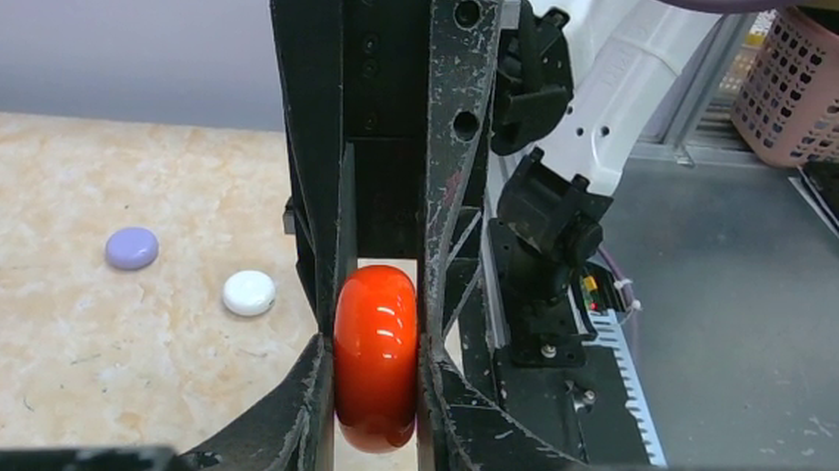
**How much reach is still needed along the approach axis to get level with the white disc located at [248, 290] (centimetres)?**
around 25.5 cm

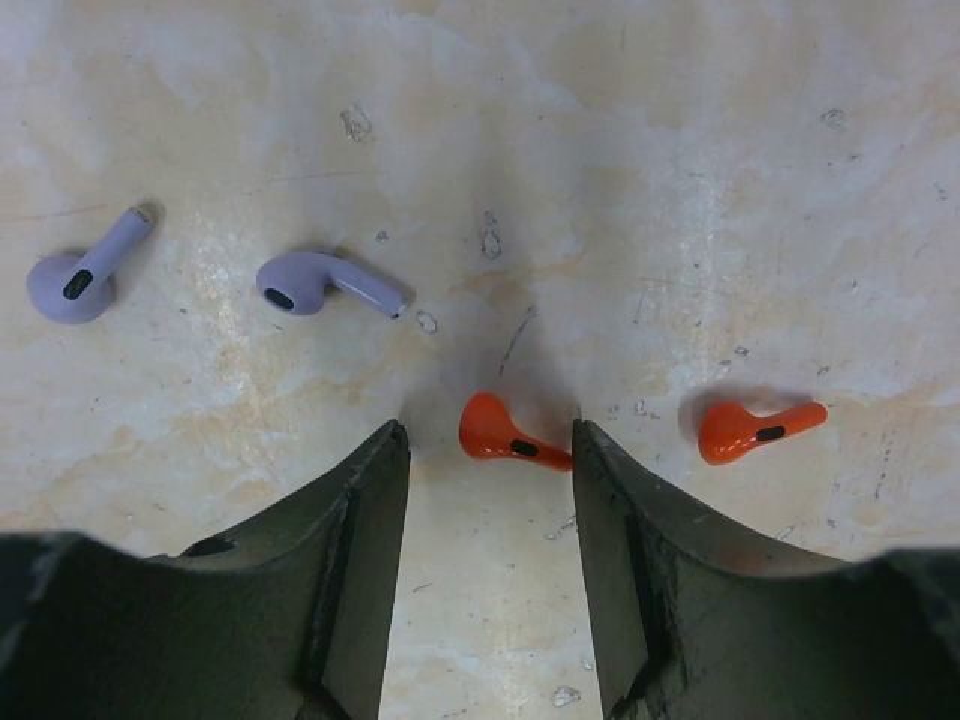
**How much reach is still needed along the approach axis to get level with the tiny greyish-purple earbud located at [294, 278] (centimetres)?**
around 1.3 cm

